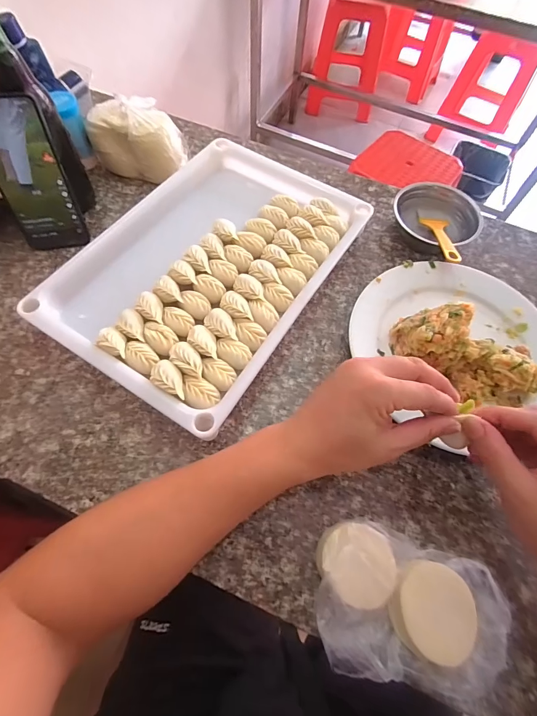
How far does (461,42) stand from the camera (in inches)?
77.39

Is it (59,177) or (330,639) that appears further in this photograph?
(59,177)

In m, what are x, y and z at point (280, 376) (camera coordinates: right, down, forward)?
(0.014, 0.021, 0.409)

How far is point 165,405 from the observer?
0.34 metres

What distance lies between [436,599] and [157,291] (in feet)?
1.31

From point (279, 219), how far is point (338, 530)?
372 millimetres

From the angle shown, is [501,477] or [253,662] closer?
[501,477]

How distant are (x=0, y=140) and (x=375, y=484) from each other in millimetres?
544

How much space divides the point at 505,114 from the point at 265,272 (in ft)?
6.32

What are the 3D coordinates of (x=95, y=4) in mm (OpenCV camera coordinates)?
(-361, -737, 733)

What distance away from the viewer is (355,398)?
265mm

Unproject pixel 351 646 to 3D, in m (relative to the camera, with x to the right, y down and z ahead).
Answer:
(0.066, 0.227, 0.276)

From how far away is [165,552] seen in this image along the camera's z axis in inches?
10.54

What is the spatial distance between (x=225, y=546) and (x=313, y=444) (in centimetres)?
13.9

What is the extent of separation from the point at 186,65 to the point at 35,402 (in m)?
1.12

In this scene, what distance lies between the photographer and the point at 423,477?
0.37 meters

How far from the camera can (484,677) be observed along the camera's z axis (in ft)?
0.94

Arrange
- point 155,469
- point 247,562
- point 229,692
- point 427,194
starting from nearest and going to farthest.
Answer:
point 247,562, point 155,469, point 229,692, point 427,194

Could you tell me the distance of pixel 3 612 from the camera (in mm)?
234

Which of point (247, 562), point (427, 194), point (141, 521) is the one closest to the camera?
point (141, 521)

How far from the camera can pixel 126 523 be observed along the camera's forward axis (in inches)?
10.53

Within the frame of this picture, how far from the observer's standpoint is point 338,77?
202.6 centimetres

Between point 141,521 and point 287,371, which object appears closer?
point 141,521
